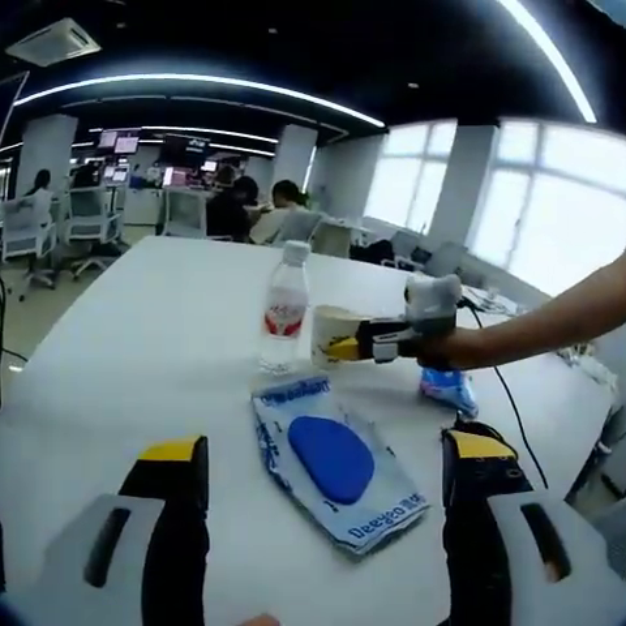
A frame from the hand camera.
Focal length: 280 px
If this image were displayed normally, would the small blue packet at (450, 387) show up on the right or left half?

Right.

Scanning this image left to right, as in English, would you reach the small blue packet at (450, 387) after or before the centre?

After.

